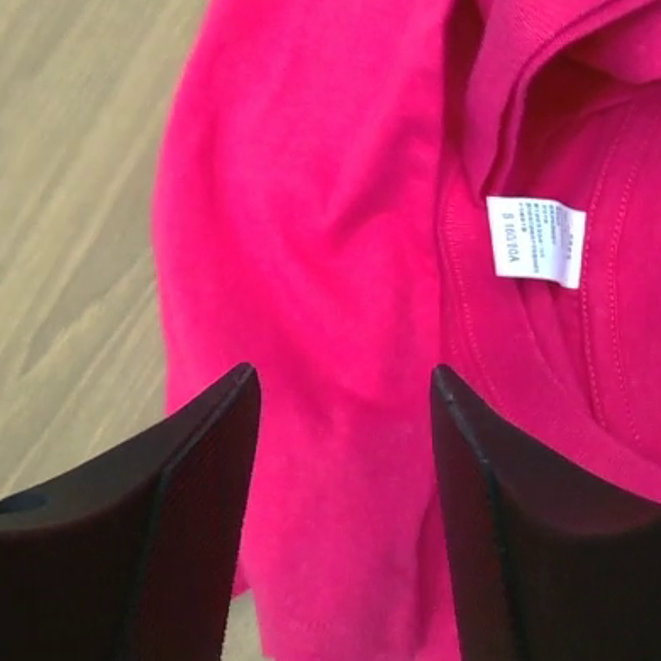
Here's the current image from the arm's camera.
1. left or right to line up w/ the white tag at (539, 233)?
Right
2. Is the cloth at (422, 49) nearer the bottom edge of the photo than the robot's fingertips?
No
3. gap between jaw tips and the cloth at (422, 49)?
10.4 cm
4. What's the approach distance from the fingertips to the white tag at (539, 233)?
5.6 cm
